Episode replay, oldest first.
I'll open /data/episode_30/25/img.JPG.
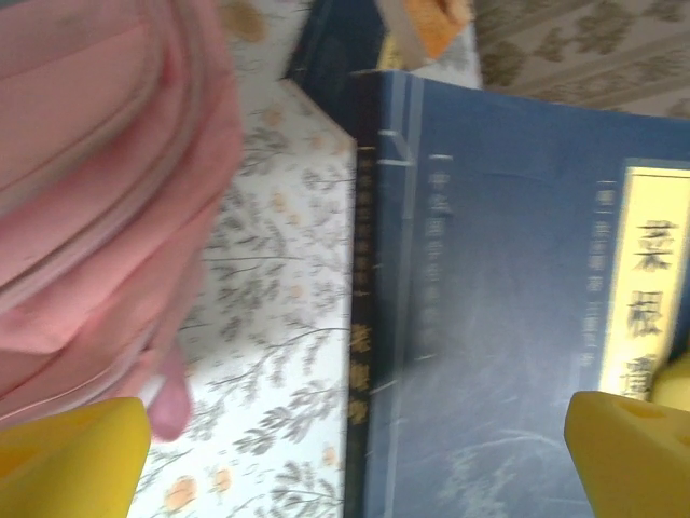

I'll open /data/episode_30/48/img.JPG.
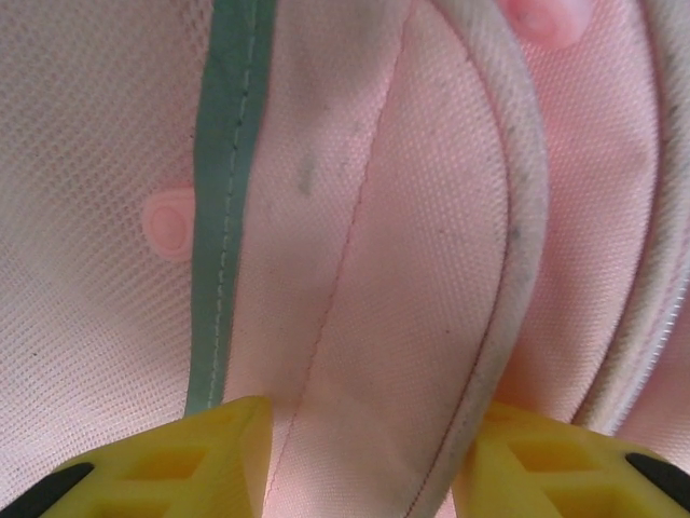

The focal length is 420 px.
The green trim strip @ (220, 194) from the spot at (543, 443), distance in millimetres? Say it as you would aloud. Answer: Seventy millimetres.
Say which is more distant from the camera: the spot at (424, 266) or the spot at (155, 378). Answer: The spot at (155, 378).
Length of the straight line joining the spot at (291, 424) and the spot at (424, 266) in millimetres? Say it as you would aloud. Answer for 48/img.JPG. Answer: Fifty-two millimetres.
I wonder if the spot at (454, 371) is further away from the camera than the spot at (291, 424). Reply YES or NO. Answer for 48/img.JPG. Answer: NO.
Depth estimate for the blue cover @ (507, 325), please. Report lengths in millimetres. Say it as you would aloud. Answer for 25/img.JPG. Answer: One hundred fourteen millimetres.
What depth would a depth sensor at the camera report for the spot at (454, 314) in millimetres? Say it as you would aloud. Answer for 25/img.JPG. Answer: One hundred seven millimetres.
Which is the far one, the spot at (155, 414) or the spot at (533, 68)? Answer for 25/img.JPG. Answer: The spot at (533, 68).
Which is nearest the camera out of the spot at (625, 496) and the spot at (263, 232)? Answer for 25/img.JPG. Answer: The spot at (625, 496).
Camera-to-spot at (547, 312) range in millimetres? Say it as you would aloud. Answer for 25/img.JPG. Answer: One hundred eighteen millimetres.
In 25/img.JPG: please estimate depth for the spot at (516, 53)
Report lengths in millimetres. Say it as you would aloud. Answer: Six hundred thirty-three millimetres.
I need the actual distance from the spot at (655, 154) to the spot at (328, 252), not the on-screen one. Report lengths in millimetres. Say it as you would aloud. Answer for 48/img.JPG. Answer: Fifty-three millimetres.
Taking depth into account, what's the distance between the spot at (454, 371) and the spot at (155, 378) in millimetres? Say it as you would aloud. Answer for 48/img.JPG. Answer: Seventy-three millimetres.
